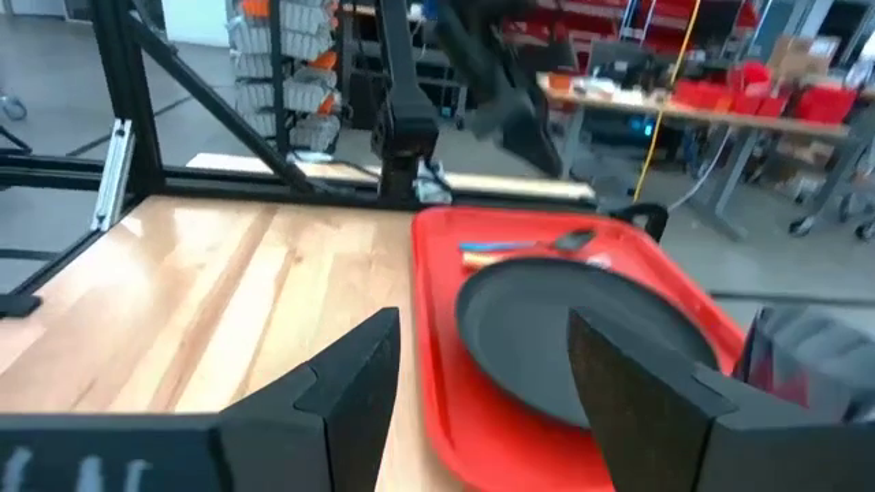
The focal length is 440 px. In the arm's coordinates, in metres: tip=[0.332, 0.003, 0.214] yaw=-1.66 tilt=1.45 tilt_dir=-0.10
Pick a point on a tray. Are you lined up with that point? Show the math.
Tray: at (509, 450)
Spot straight below the gripper: below the image
Gap right in the image ≈ 0.064 m
Gap up in the image ≈ 0.130 m
Image right, in the arm's axes = (cos(yaw), sin(yaw)) = (cos(-1.66), sin(-1.66)) = (-0.089, -0.996)
Image up, in the arm's axes = (-sin(yaw), cos(yaw)) = (0.996, -0.089)
Move = gap right · image right + gap up · image up = 0.064 · (-0.089, -0.996) + 0.130 · (0.996, -0.089) = (0.124, -0.075) m
Goal = tip + move = (0.332, 0.003) + (0.124, -0.075) = (0.456, -0.072) m
Length of the move = √(0.124² + (-0.075)²) = 0.145 m
Lined up (within 0.02 m)? 0.145 ≥ 0.02, so no
